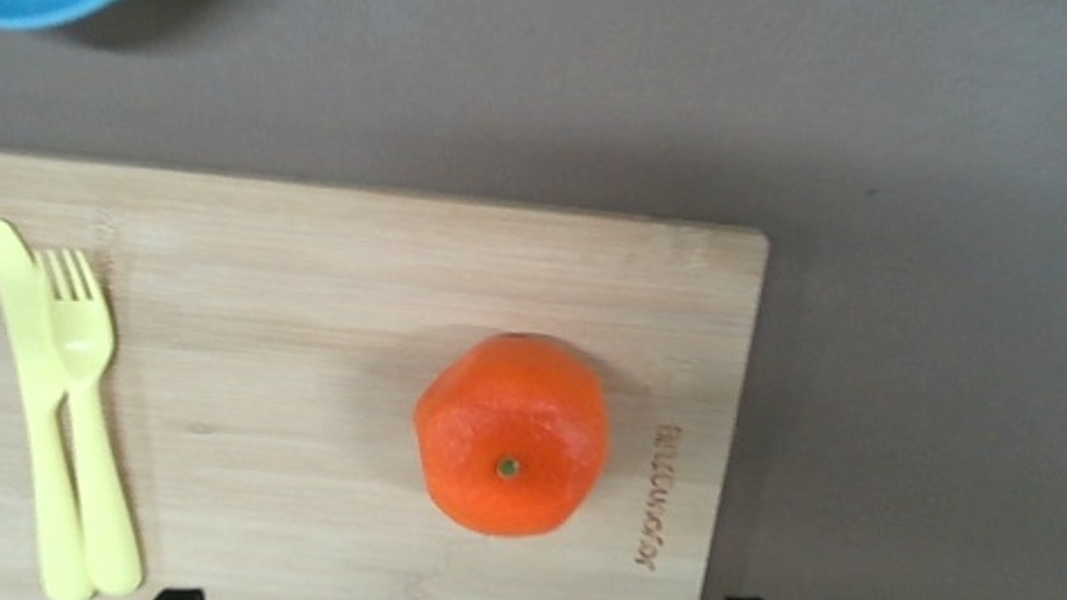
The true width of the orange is 7.0 cm.
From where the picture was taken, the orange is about 30.7 cm away.
